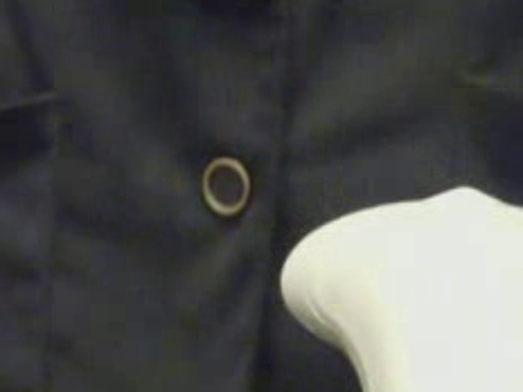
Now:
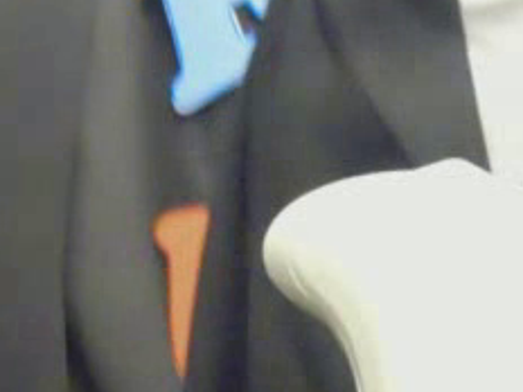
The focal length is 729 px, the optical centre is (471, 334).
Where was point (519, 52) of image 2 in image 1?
out of view
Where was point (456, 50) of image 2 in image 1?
out of view
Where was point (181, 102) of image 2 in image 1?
out of view
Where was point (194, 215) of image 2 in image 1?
out of view
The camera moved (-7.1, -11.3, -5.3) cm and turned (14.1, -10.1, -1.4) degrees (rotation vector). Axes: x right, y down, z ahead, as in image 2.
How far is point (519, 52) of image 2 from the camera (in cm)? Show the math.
In image 1: out of view, so can't triangulate
Depth ≈ 36.6 cm
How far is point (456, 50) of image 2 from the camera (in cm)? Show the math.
In image 1: out of view, so can't triangulate
Depth ≈ 36.1 cm
